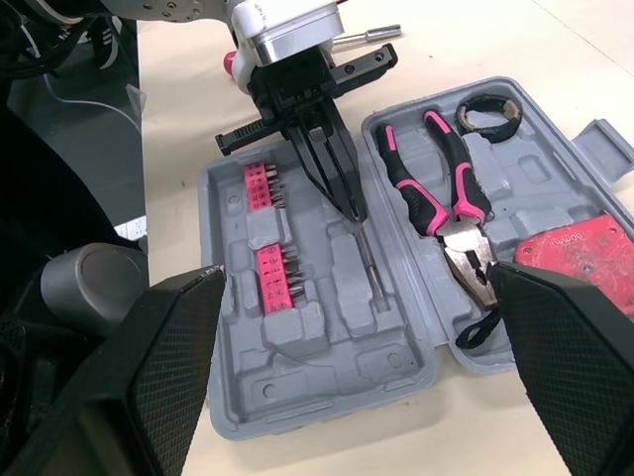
**The point at <204, 162> and the metal rod at <367, 35>: distance? Use mm. A rough figure will do. Reply in plain English.**
It comes to 211 mm.

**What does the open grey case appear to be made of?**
Moulded plastic

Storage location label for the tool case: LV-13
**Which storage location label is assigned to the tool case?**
LV-13

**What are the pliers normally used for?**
Gripping, bending or cutting wire

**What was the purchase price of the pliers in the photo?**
The photo does not show what the pliers cost.

